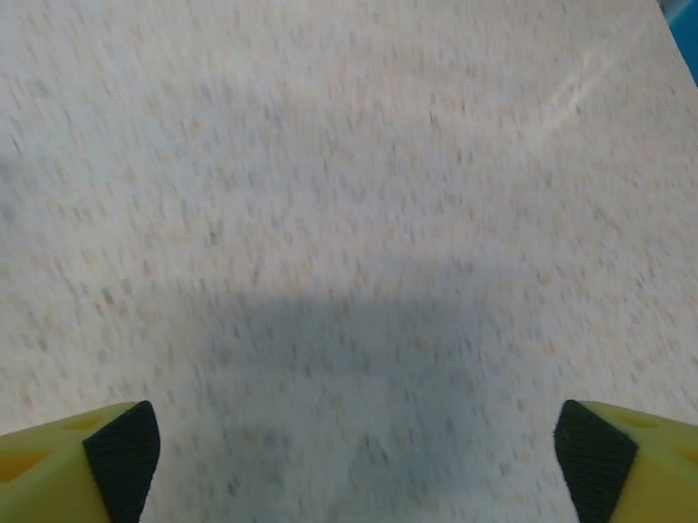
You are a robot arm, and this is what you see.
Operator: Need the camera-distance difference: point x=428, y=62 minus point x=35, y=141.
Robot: By about 7.9 cm.
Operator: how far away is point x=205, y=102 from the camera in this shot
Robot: Roughly 19.9 cm.
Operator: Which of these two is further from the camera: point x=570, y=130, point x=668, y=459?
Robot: Point x=570, y=130 is further.
